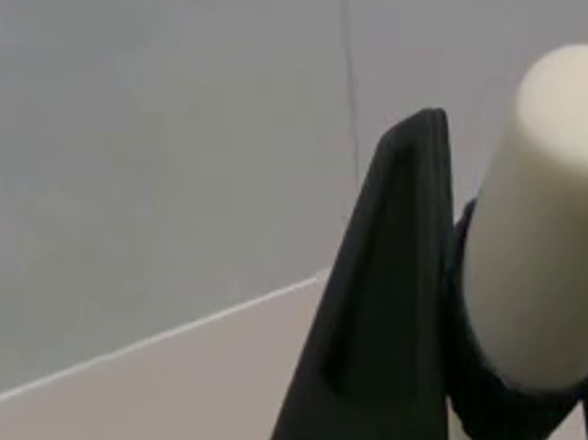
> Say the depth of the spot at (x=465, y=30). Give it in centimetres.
Approximately 67.1 cm.
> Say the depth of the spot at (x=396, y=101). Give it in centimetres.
Approximately 67.4 cm.
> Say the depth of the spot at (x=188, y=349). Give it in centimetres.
Approximately 67.0 cm.
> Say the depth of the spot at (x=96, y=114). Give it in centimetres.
Approximately 58.7 cm.
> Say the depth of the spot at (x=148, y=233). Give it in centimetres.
Approximately 65.0 cm.
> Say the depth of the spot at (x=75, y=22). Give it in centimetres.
Approximately 55.2 cm.
